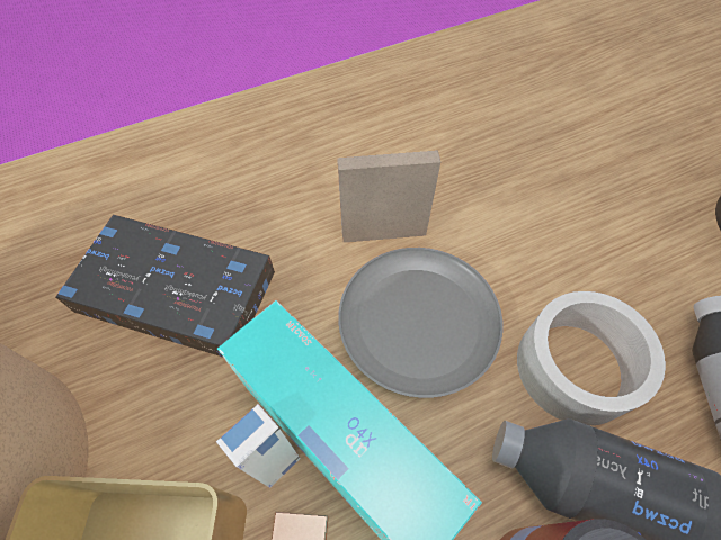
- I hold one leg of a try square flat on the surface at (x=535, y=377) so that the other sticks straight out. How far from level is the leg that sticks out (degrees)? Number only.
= 0
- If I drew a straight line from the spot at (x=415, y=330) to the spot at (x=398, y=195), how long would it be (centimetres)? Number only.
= 12
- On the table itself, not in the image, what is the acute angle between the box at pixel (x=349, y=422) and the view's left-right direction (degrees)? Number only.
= 45
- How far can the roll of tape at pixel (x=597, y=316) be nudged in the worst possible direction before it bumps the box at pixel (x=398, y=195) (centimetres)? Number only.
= 13
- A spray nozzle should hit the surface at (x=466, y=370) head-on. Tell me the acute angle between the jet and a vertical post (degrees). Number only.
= 24
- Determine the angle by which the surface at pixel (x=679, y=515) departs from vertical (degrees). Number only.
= 68
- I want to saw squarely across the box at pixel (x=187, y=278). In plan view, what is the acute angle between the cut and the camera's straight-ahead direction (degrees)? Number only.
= 17
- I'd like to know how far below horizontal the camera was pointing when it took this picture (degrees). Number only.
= 60
